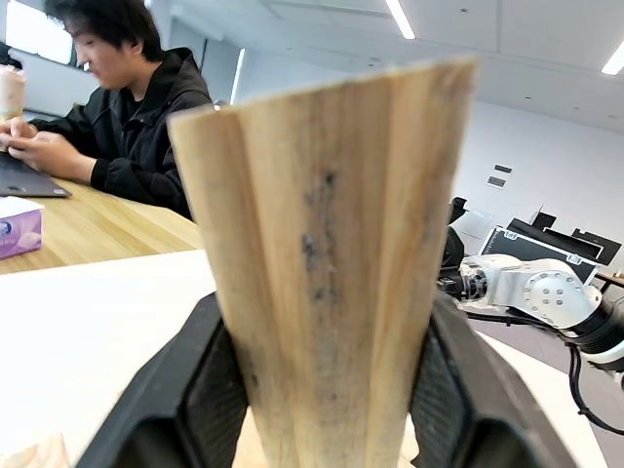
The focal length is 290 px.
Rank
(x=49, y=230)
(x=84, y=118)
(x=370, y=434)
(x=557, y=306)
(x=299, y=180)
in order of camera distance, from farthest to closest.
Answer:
(x=84, y=118) → (x=49, y=230) → (x=557, y=306) → (x=370, y=434) → (x=299, y=180)

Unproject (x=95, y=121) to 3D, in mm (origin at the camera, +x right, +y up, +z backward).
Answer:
(-629, 377, -820)

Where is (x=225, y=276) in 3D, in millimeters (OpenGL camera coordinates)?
(-20, -4, -61)

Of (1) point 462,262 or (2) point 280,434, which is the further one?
(1) point 462,262

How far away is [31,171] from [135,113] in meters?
0.286

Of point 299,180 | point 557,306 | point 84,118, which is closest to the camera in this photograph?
point 299,180

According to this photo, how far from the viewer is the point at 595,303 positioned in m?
0.303

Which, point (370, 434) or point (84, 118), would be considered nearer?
point (370, 434)

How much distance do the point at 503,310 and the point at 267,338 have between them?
347 millimetres

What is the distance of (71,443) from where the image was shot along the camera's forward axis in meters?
0.208

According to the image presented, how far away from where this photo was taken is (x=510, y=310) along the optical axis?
0.332m

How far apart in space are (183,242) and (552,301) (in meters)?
0.594

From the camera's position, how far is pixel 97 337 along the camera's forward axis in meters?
0.300

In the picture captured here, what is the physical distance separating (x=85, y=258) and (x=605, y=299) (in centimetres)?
66.5

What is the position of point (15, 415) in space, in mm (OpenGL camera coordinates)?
(-225, -117, -211)

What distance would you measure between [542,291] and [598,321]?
0.063 meters

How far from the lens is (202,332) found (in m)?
0.063

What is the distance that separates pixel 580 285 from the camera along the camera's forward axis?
30.6cm

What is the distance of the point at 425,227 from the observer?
55 mm

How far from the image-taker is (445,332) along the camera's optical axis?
0.205 feet

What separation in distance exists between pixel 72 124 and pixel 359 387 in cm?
108.9

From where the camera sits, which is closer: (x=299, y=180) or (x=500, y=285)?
(x=299, y=180)

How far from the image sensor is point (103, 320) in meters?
0.324
